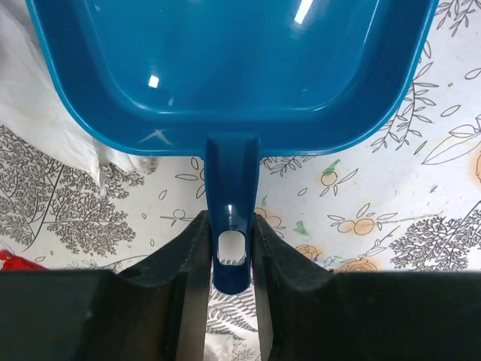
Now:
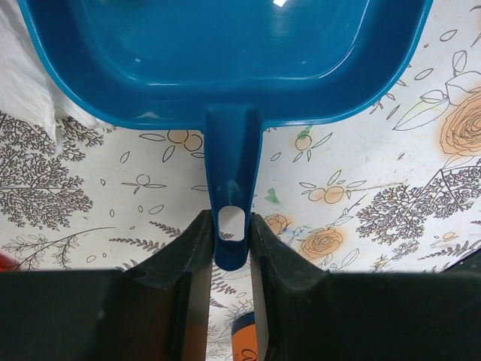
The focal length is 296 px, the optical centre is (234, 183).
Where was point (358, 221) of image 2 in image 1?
[392, 252]
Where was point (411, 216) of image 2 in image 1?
[451, 248]
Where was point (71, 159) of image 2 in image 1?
[117, 196]
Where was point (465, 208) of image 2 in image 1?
out of view
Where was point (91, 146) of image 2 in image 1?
[134, 185]
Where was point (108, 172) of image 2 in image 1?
[148, 207]
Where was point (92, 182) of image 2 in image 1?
[135, 216]
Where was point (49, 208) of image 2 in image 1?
[98, 238]
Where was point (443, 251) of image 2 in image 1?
out of view
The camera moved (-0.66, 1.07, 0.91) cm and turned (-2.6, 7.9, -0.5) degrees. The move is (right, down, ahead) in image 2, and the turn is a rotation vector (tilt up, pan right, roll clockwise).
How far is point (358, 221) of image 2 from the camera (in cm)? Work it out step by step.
Same point in image 1: (392, 252)
Lens distortion: small
Corrected for the turn = (392, 252) rotated by (2.6, -7.9, 0.5) degrees = (341, 235)
Parallax in x = 341 - 358 = -17 px
Pixels from centre = 341 - 234 = 107 px
Depth = (focal length × move right - pixels from centre × move ahead) / parallax = (296 × (-0.66) - 107 × 0.91) / (-17) = (-195.36 - 97.37) / (-17) = -292.73 / (-17) = 17.2 cm
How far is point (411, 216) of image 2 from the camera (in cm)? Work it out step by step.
Same point in image 1: (451, 248)
Lens distortion: small
Corrected for the turn = (451, 248) rotated by (2.6, -7.9, 0.5) degrees = (392, 231)
Parallax in x = 392 - 411 = -19 px
Pixels from centre = 392 - 234 = 158 px
Depth = (focal length × move right - pixels from centre × move ahead) / parallax = (296 × (-0.66) - 158 × 0.91) / (-19) = (-195.36 - 143.78) / (-19) = -339.14 / (-19) = 17.8 cm
